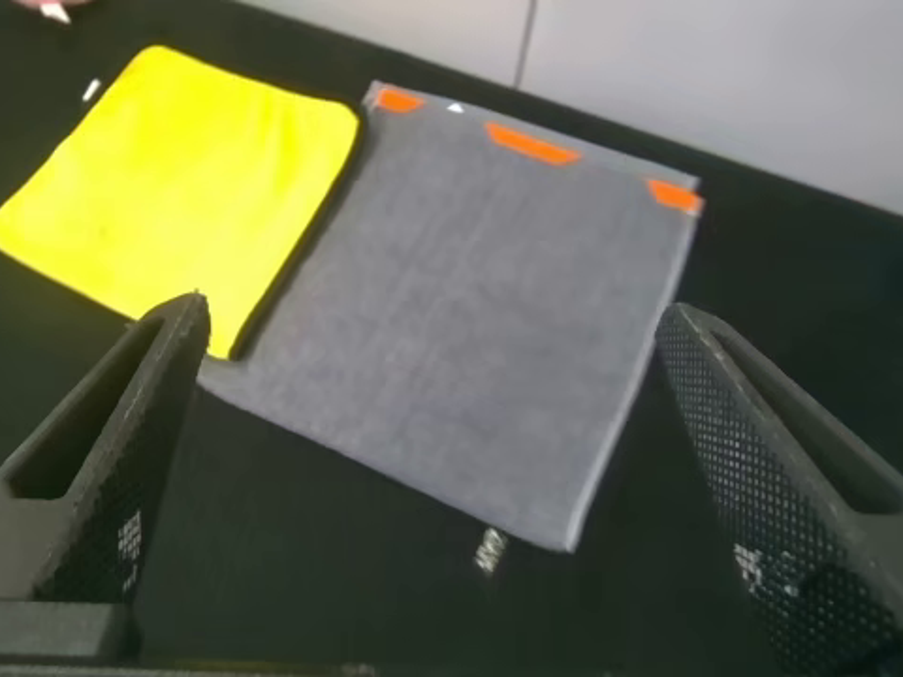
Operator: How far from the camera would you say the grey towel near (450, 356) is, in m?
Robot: About 0.493 m.
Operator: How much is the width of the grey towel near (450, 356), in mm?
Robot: About 293 mm.
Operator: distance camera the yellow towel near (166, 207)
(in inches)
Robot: About 22.5 in.
